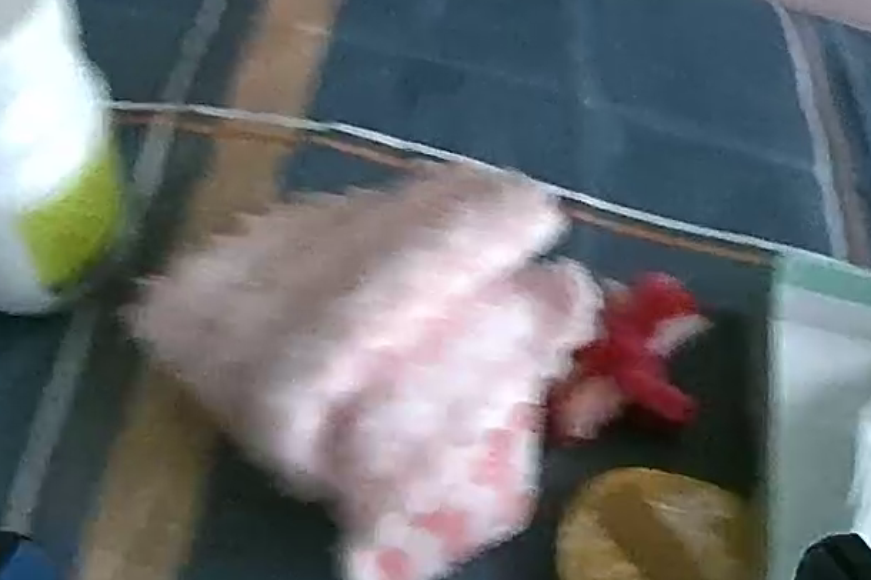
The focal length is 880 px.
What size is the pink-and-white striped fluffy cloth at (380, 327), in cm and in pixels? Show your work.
Actual span ≈ 9.5 cm
Endpoints: (306, 198), (500, 538)
Span in pixels = sqrt((500 - 306)^2 + (538 - 198)^2) = 391 px
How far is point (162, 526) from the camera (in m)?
0.206
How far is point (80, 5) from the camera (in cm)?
30.0
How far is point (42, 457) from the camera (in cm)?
21.0
